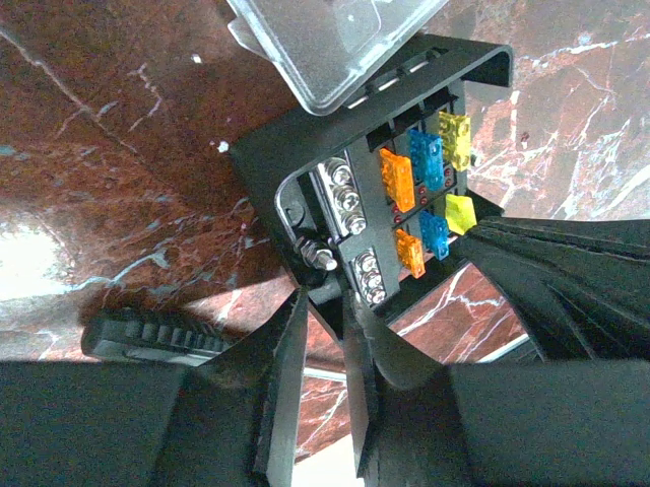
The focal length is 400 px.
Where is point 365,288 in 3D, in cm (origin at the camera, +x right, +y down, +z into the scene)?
(1.4, 1.6, 14.7)

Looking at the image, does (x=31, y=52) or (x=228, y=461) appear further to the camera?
(x=31, y=52)

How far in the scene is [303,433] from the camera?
0.228 m

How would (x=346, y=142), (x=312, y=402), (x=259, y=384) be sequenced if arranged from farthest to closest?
(x=312, y=402) > (x=346, y=142) > (x=259, y=384)

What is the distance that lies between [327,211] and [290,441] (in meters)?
0.069

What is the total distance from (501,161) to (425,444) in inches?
7.26

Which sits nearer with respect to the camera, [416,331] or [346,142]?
[346,142]

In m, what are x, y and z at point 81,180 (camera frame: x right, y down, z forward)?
(-0.063, -0.017, 0.101)

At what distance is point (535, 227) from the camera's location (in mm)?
124

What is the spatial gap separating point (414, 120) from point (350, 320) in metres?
0.065

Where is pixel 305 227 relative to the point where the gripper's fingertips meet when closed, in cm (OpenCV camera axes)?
(-0.1, -2.4, -1.7)

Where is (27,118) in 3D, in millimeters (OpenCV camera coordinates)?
(-68, -29, 89)

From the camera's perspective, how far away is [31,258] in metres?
0.104

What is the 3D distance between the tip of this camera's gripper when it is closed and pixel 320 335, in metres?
0.048

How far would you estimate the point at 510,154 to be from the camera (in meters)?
0.204

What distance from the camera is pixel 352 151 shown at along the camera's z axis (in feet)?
0.369

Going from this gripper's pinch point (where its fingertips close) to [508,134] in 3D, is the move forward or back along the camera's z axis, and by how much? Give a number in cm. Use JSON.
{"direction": "forward", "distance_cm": 4.4}

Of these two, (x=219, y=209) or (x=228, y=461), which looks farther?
(x=219, y=209)

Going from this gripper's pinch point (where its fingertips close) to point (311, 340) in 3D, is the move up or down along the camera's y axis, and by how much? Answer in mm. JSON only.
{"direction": "down", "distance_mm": 27}

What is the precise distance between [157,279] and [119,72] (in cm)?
6.2

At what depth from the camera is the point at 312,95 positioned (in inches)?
4.03

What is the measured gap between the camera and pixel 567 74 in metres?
0.197

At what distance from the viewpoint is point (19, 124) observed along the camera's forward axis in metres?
0.089

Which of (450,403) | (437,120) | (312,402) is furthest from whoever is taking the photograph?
(312,402)

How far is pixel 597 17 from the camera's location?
188mm

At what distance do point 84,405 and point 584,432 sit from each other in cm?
4.0

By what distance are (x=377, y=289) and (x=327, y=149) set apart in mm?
69
